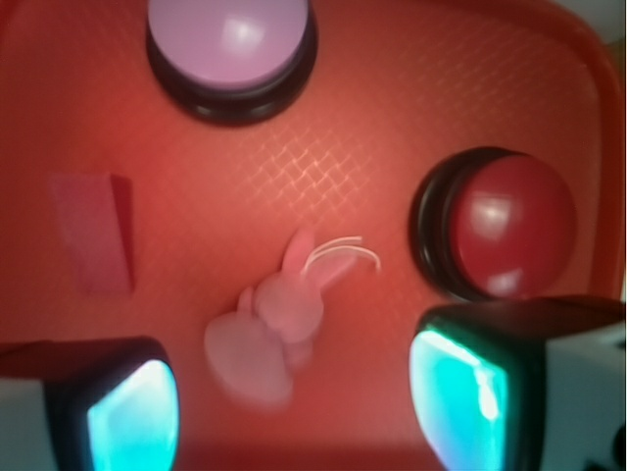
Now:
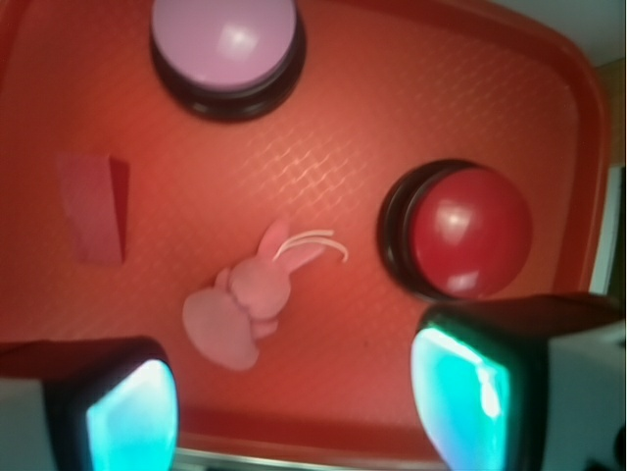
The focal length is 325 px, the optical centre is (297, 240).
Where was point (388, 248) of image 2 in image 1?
[424, 250]
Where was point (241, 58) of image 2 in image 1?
[249, 52]
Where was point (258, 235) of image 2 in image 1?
[279, 247]
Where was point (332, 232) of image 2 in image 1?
[361, 238]
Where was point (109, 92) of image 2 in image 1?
[103, 104]
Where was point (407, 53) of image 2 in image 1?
[423, 38]
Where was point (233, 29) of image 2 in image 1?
[236, 23]
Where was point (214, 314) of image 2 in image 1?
[241, 342]
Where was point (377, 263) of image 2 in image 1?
[412, 267]
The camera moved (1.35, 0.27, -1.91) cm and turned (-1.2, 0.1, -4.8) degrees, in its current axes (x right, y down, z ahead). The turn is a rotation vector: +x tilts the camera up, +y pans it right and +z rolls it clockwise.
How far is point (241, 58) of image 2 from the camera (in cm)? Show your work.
Match in image 1: (249, 52)
Lens distortion: small
With the camera's turn undone = (249, 52) rotated by (1.2, -0.1, 4.8) degrees = (264, 39)
Disparity in x = 264 - 241 = 23 px
Pixels from centre = 264 - 297 = -33 px
Depth = (focal length · move right - pixels from centre · move ahead) / disparity = (325 · 1.35 - (-33) · (-1.91)) / 23 = (438.75 - 63.03) / 23 = 375.72 / 23 = 16.3 cm
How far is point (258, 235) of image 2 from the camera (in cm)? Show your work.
Match in image 1: (279, 247)
Lens distortion: small
With the camera's turn undone = (279, 247) rotated by (1.2, -0.1, 4.8) degrees = (278, 239)
Disparity in x = 278 - 258 = 20 px
Pixels from centre = 278 - 297 = -19 px
Depth = (focal length · move right - pixels from centre · move ahead) / disparity = (325 · 1.35 - (-19) · (-1.91)) / 20 = (438.75 - 36.29) / 20 = 402.46 / 20 = 20.1 cm
